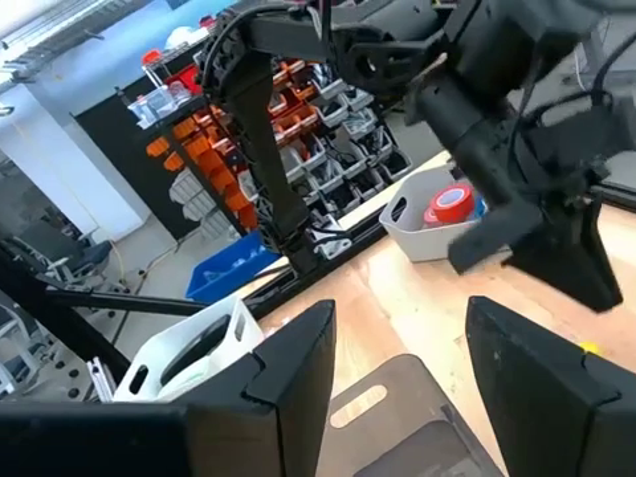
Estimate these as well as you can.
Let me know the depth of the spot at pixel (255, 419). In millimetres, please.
The camera is 49 millimetres from the spot at pixel (255, 419).
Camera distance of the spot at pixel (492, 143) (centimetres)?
Around 28.6 centimetres.
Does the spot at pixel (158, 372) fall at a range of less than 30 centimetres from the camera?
Nope
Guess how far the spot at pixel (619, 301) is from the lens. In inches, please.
Roughly 10.8 inches.
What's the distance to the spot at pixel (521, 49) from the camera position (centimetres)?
Depth: 24.6 centimetres.
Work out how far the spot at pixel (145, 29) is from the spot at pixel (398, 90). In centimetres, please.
Close to 477.0 centimetres.
